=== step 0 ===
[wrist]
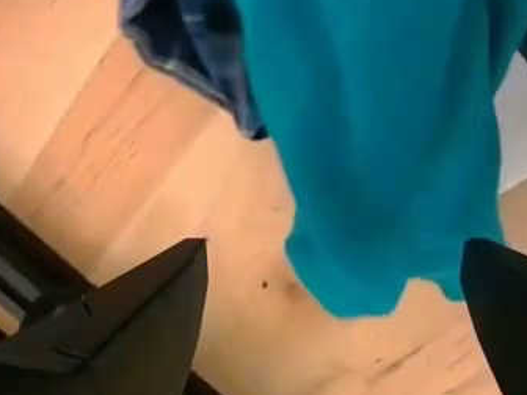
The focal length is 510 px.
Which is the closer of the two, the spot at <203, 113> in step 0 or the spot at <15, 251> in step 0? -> spot at <203, 113> in step 0
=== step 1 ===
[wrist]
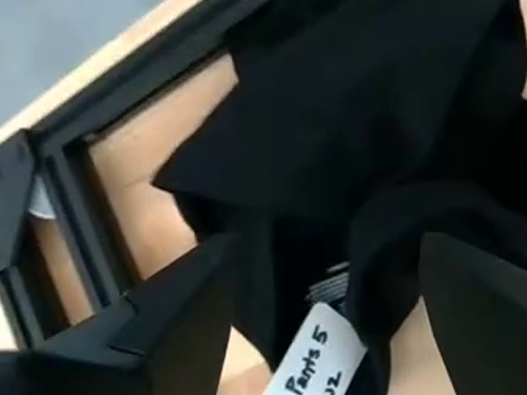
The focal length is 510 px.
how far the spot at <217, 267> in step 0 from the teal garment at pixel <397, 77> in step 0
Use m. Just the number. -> 0.115
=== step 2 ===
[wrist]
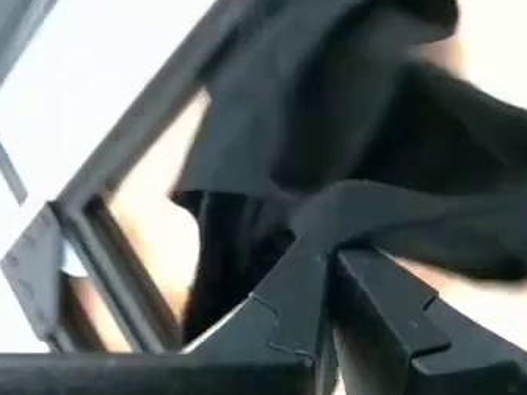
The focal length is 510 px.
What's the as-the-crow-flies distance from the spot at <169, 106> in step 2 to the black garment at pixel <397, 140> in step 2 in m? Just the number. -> 0.129
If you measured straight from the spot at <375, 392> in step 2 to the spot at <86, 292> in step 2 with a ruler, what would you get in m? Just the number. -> 0.261
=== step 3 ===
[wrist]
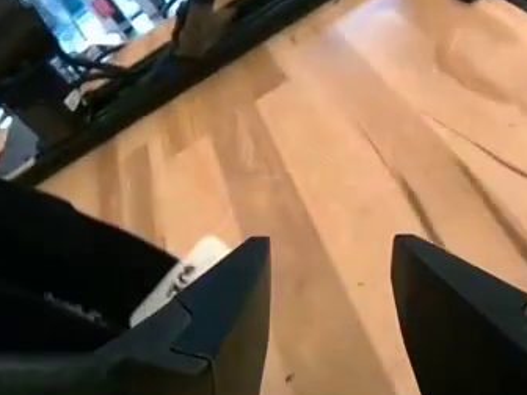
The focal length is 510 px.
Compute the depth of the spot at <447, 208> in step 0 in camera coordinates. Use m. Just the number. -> 0.122
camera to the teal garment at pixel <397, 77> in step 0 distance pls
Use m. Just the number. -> 0.107
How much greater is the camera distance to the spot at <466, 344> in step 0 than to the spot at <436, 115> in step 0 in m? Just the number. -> 0.076
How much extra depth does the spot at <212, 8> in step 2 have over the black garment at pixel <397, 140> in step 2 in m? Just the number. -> 0.062
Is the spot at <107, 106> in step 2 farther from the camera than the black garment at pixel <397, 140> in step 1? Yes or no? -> yes
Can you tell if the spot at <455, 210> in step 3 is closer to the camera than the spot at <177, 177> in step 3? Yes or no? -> yes
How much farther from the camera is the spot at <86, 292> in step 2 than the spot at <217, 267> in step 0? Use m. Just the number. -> 0.106
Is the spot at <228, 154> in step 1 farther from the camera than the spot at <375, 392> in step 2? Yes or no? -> yes
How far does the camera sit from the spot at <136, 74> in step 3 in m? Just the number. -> 0.503
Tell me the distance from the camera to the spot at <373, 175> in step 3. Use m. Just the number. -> 0.299
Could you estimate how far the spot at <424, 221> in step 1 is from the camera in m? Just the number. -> 0.164
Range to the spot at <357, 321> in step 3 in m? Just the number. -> 0.245
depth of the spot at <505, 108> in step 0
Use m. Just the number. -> 0.151
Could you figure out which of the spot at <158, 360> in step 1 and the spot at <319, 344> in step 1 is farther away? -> spot at <319, 344> in step 1
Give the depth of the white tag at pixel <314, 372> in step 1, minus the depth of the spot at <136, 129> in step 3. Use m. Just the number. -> -0.262
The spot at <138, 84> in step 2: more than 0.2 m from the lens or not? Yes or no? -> yes
